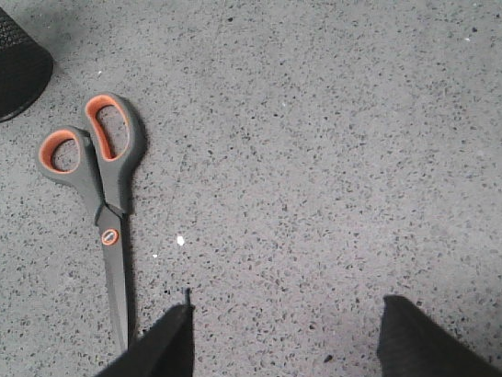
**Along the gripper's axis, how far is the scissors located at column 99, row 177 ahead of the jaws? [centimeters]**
19.6 cm

